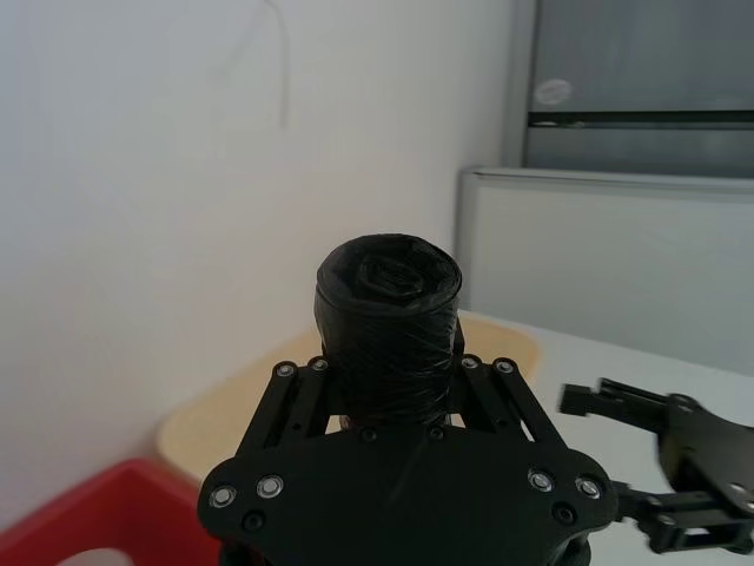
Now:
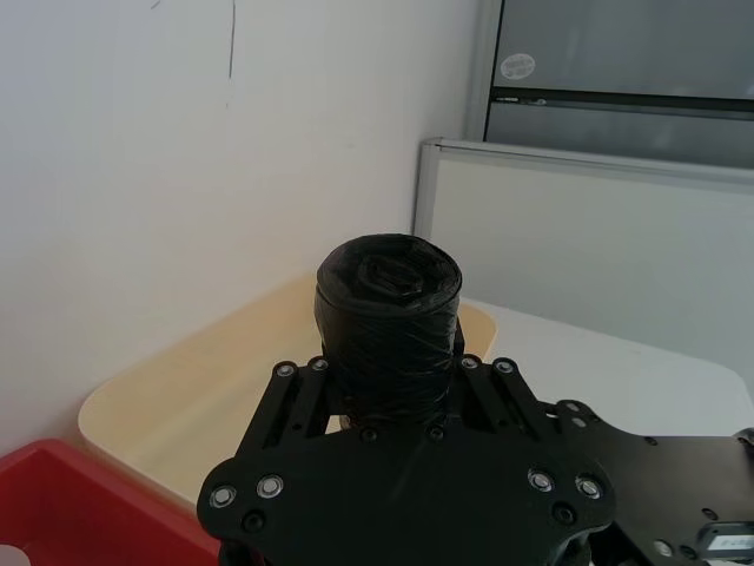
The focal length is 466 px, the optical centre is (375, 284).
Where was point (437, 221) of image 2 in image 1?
[480, 250]
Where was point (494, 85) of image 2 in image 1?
[530, 111]
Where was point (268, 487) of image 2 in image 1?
on the gripper
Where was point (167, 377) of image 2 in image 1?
[232, 404]
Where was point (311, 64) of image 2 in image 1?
[355, 110]
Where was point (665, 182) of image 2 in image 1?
[712, 199]
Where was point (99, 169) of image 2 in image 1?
[175, 220]
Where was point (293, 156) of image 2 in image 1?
[341, 195]
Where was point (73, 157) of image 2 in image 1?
[154, 212]
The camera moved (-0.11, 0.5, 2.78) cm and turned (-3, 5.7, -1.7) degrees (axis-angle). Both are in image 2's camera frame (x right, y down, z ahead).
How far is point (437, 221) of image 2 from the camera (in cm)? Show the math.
Same point in image 1: (480, 250)
Lens distortion: small
Without the rotation = (480, 250) rotated by (3, -5.7, 1.7) degrees = (434, 229)
Parallax in y = 229 - 221 = 8 px, too small to triangulate
Depth by eye ≈ 89.5 cm
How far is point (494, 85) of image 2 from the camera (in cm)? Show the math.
Same point in image 1: (530, 111)
Lens distortion: small
Without the rotation = (530, 111) rotated by (3, -5.7, 1.7) degrees = (488, 92)
Parallax in y = 92 - 85 = 7 px, too small to triangulate
Depth by eye ≈ 103.1 cm
